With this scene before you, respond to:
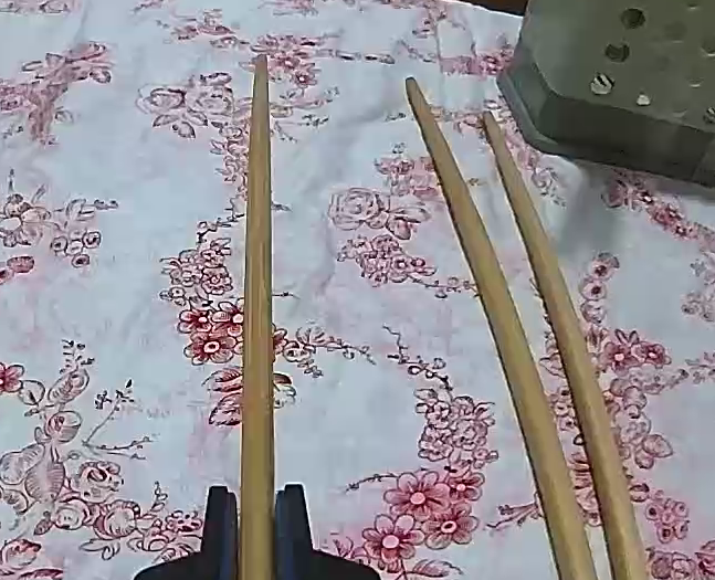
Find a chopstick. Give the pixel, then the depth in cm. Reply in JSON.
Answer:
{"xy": [258, 306], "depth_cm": 16.1}

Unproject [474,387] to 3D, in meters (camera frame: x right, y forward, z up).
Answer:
(0.028, 0.160, -0.023)

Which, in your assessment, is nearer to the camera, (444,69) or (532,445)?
(532,445)

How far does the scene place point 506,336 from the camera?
0.555 feet

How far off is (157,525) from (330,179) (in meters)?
0.117

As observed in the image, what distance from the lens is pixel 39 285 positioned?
0.153 m

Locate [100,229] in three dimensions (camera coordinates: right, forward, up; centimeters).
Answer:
(-6.7, 17.0, 1.7)

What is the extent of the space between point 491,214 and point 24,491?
0.152 m

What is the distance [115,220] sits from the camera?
0.173 m

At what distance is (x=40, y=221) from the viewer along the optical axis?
16.7 centimetres

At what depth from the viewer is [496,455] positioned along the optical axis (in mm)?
148

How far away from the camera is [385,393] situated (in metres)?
0.153

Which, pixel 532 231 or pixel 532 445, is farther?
pixel 532 231

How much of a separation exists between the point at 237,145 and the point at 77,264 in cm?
6.8

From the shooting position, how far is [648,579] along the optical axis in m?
0.130

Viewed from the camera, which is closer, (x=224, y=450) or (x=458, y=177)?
(x=224, y=450)

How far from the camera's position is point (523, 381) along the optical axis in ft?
0.528

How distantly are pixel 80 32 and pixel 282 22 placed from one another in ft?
0.276
